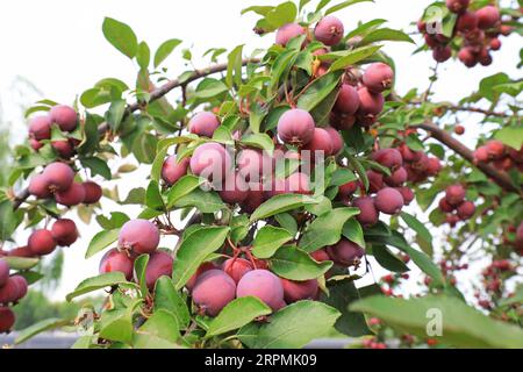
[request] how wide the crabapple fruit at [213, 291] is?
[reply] about 29 mm
